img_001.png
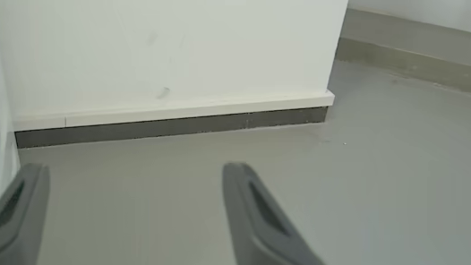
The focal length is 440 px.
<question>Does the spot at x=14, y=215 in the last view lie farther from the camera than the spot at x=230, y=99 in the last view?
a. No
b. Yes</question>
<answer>a</answer>
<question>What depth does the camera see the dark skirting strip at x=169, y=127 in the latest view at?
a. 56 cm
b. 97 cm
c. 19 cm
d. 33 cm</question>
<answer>b</answer>
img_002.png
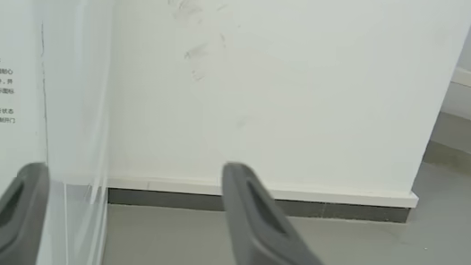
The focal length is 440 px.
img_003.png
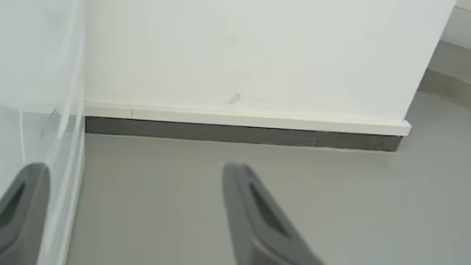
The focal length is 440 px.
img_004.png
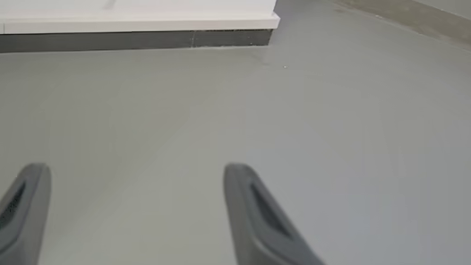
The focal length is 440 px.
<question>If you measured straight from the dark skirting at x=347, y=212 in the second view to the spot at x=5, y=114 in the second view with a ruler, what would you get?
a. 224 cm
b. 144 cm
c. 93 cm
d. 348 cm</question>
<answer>c</answer>
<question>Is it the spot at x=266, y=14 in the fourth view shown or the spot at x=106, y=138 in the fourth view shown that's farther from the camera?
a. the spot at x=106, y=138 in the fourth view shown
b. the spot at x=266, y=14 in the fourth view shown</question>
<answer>b</answer>
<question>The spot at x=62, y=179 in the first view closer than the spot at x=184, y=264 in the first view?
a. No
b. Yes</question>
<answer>a</answer>
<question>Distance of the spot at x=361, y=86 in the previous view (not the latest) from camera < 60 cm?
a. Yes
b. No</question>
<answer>b</answer>
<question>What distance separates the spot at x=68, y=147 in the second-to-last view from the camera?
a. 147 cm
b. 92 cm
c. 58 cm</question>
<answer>c</answer>
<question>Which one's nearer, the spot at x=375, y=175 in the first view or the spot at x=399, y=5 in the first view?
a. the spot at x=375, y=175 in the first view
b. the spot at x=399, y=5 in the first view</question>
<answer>a</answer>
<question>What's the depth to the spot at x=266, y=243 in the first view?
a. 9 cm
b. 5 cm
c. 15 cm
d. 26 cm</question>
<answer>a</answer>
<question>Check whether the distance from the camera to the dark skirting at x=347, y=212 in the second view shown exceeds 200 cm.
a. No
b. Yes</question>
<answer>a</answer>
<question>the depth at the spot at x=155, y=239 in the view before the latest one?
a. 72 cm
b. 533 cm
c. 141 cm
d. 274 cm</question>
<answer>a</answer>
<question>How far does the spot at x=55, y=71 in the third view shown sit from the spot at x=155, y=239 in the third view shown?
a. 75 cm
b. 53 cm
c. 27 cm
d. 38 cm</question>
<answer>d</answer>
